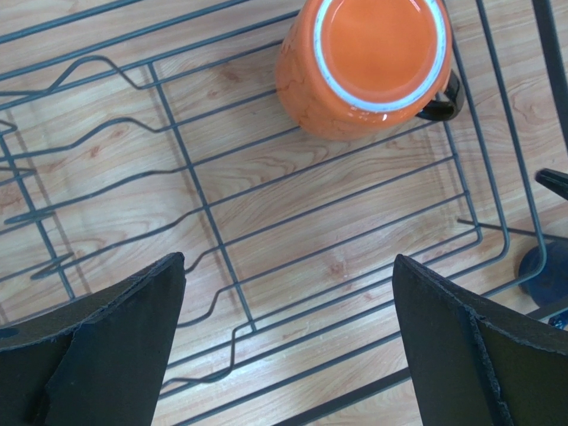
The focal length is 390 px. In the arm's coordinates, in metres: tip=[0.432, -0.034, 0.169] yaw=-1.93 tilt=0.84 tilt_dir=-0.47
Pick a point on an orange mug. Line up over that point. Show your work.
Orange mug: at (362, 68)
Going straight down, the gripper lands at: (266, 231)
Error right in the image ≈ 0.042 m
Error up in the image ≈ 0.092 m
Image right, in the arm's axes = (cos(yaw), sin(yaw)) = (cos(-1.93), sin(-1.93)) = (-0.352, -0.936)
Image up, in the arm's axes = (-sin(yaw), cos(yaw)) = (0.936, -0.352)
Move = error right × image right + error up × image up = 0.042 × (-0.352, -0.936) + 0.092 × (0.936, -0.352) = (0.071, -0.072) m
Goal = tip + move = (0.432, -0.034) + (0.071, -0.072) = (0.503, -0.106) m
Length of the move = √(0.071² + (-0.072)²) = 0.101 m
Lined up before the move (within 0.02 m)? 0.101 ≥ 0.02, so no
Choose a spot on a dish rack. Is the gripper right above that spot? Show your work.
Dish rack: at (149, 77)
Going straight down, the gripper lands at: (266, 231)
Error right in the image ≈ -0.087 m
Error up in the image ≈ 0.115 m
Image right, in the arm's axes = (cos(yaw), sin(yaw)) = (cos(-1.93), sin(-1.93)) = (-0.352, -0.936)
Image up, in the arm's axes = (-sin(yaw), cos(yaw)) = (0.936, -0.352)
Move = error right × image right + error up × image up = -0.087 × (-0.352, -0.936) + 0.115 × (0.936, -0.352) = (0.138, 0.041) m
Goal = tip + move = (0.432, -0.034) + (0.138, 0.041) = (0.570, 0.007) m
Length of the move = √(0.138² + 0.041²) = 0.144 m
Lined up (within 0.02 m)? 0.144 ≥ 0.02, so no
